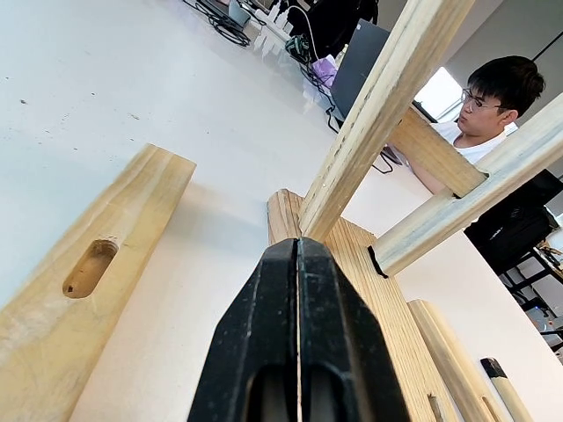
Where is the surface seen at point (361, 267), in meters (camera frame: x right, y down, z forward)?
(0.064, 0.035, 0.240)

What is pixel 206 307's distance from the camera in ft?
0.493

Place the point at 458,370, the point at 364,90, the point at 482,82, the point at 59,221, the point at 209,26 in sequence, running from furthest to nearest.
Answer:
the point at 482,82, the point at 209,26, the point at 458,370, the point at 364,90, the point at 59,221

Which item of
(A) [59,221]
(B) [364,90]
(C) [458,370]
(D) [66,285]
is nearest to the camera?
(D) [66,285]

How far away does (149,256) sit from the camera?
0.438 ft

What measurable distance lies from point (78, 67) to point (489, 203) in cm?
36.1

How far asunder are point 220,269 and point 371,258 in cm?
15.3

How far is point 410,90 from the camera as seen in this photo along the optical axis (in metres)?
0.155

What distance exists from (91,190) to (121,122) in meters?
0.085

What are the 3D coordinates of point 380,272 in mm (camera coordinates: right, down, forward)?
(86, 42, 253)

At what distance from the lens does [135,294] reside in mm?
132

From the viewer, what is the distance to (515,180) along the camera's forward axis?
20.5 cm

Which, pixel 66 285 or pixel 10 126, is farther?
pixel 10 126

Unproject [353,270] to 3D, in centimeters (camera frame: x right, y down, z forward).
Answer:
(5.5, 3.6, 22.9)

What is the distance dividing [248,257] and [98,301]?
0.336ft

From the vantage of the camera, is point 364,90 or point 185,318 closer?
point 185,318

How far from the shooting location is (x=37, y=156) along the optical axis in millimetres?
150

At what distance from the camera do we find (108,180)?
0.169 meters

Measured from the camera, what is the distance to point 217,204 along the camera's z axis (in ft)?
0.710

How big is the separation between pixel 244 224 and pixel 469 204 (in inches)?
7.28

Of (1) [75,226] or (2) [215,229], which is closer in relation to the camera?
(1) [75,226]

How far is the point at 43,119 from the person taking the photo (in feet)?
0.554

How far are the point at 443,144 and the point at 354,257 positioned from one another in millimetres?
113
